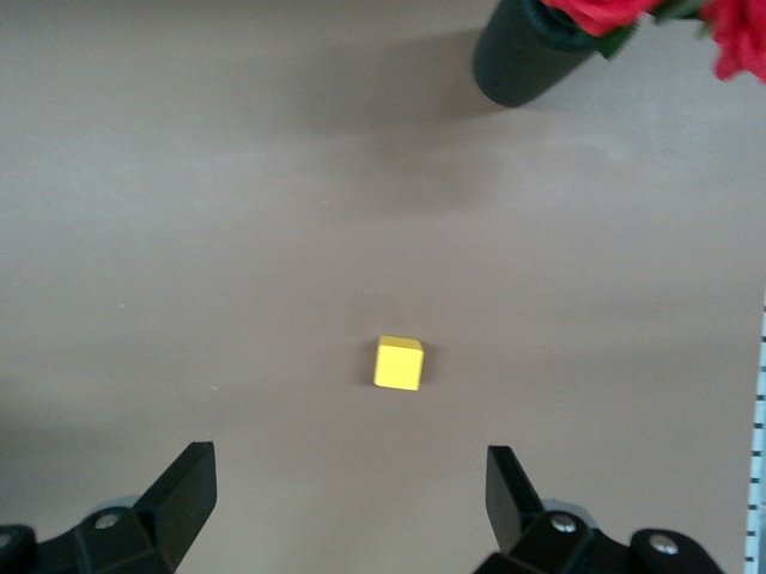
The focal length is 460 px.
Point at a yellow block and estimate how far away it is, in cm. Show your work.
Location: (397, 362)
Endpoints: (376, 360), (422, 365)
Size in pixels = √((422 - 376)² + (365 - 360)²) = 46 px
Real size ≈ 5.4 cm
Depth = focal length · real size / size in pixels = 460 · 5.4 / 46 = 54.0 cm
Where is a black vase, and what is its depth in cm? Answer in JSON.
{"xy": [527, 54], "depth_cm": 39.0}
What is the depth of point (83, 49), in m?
0.524
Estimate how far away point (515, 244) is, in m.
0.564
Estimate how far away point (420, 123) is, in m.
0.541
